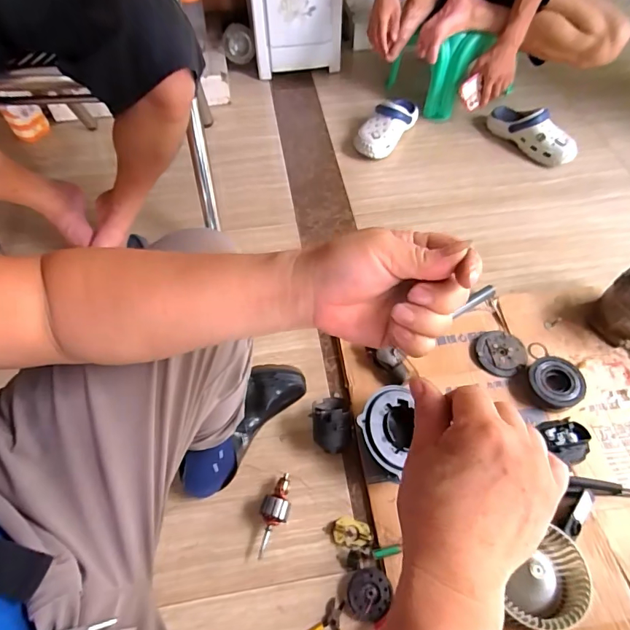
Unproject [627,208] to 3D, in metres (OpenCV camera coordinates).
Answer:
(0.850, -0.289, 1.177)

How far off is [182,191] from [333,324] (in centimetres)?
109.1

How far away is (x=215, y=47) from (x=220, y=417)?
4.654 feet

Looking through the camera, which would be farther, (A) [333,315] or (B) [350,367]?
(B) [350,367]

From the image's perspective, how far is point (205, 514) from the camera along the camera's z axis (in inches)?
29.00

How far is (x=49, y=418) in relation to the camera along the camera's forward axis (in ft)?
1.306

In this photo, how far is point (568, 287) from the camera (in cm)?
100.7

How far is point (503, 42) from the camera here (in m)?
1.251

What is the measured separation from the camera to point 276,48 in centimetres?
152.0

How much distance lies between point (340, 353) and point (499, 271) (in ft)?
1.483

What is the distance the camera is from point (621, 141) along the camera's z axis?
4.472 feet

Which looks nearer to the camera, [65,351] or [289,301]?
[289,301]

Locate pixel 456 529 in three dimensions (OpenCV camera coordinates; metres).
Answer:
(0.074, 0.112, 0.218)

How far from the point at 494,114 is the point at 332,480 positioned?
4.079 feet

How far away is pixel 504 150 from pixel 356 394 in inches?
37.80

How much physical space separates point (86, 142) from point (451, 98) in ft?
3.846

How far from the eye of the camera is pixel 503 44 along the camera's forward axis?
1.254m

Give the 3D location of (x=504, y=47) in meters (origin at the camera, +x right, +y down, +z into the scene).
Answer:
(0.539, -0.761, 1.256)

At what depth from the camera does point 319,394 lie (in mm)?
865

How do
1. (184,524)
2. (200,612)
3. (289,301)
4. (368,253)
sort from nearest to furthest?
(368,253)
(289,301)
(200,612)
(184,524)

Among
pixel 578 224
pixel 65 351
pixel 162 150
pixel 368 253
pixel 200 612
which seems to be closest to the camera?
pixel 368 253

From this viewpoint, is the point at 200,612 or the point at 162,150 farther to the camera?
the point at 162,150

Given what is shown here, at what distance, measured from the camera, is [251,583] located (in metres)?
0.677
